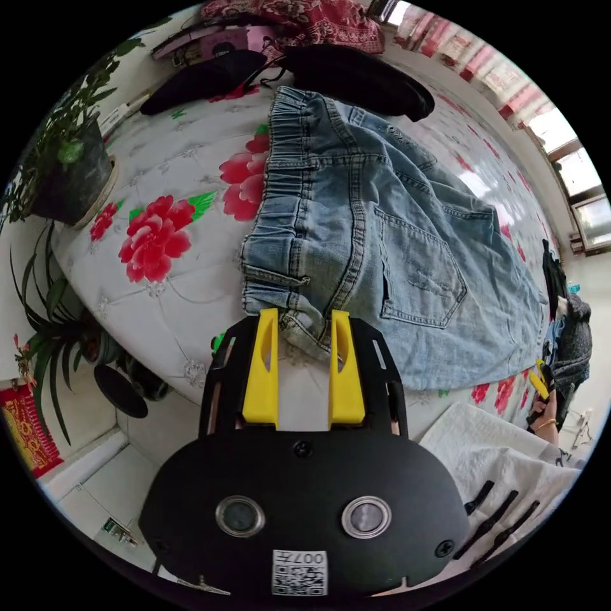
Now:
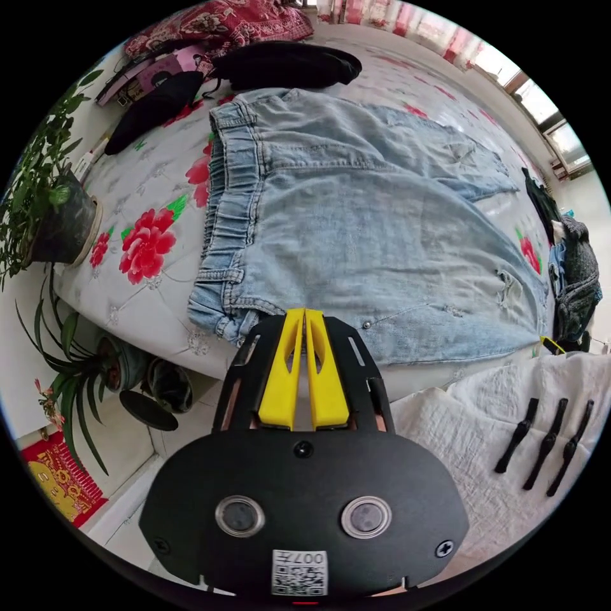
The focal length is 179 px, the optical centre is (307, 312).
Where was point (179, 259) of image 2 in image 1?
[189, 271]
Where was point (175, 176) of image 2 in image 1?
[206, 164]
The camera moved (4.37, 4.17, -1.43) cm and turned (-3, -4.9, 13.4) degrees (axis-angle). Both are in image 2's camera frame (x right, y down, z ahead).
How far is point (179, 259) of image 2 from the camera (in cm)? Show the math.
Same point in image 1: (189, 271)
Lens distortion: too large to triangulate
Depth: about 18.2 cm
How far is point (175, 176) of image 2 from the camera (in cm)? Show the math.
Same point in image 1: (206, 164)
Lens distortion: too large to triangulate
Depth: about 18.4 cm
